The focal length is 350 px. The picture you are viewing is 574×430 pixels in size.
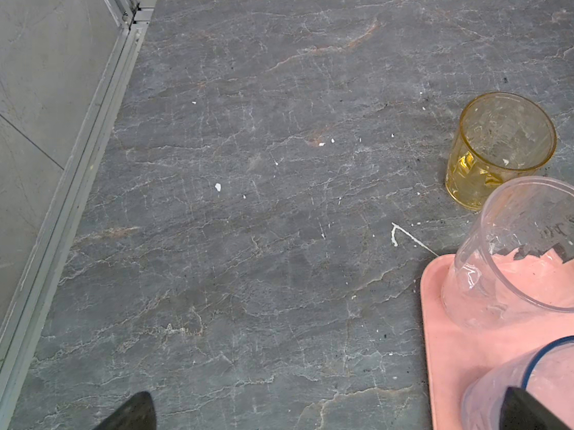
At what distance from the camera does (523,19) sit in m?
0.46

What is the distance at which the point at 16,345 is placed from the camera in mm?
394

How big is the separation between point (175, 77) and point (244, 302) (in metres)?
0.31

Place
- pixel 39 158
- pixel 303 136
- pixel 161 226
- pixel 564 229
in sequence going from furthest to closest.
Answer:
pixel 39 158 → pixel 303 136 → pixel 161 226 → pixel 564 229

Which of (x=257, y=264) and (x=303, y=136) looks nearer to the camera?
(x=257, y=264)

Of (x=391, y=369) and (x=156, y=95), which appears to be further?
(x=156, y=95)

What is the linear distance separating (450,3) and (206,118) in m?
0.39

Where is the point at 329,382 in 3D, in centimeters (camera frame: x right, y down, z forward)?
(3.9, 13.9, 30.4)

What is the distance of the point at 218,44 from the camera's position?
0.51m

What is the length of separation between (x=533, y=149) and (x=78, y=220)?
0.47 m

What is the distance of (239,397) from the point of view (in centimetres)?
31.1

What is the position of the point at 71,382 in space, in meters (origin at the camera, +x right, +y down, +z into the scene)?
(-0.192, 0.142, 0.340)

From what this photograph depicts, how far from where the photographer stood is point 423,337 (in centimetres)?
30.7

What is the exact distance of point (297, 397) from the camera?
303mm

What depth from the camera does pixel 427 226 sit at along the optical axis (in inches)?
13.87

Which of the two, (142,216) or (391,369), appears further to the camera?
(142,216)

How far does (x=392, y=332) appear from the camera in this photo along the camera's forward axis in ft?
1.03

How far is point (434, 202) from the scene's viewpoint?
362 millimetres

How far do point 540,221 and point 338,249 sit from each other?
0.18 m

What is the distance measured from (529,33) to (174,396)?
23.74 inches

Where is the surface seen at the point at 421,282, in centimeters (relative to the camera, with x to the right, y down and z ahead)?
(13.2, 6.1, 32.2)

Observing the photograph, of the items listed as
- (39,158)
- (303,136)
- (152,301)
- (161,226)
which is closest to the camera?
(152,301)

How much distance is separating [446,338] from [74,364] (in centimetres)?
34.5
